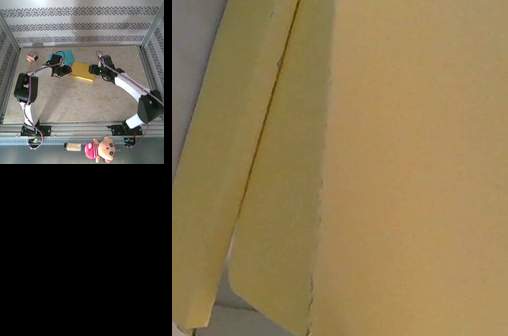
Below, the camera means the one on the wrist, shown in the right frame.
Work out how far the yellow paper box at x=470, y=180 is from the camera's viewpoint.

The yellow paper box at x=470, y=180 lies at roughly 13.6 cm from the camera.

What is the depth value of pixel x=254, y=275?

From the look of it, pixel x=254, y=275 is 10.2 cm from the camera.

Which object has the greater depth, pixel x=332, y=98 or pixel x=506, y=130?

Comparing pixel x=506, y=130 and pixel x=332, y=98, the more distant object is pixel x=506, y=130.

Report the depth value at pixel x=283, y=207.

In camera coordinates, pixel x=283, y=207 has a depth of 10.2 cm.

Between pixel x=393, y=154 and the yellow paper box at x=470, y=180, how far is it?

The 3D distance between the yellow paper box at x=470, y=180 and pixel x=393, y=154 comes to 3.1 cm.

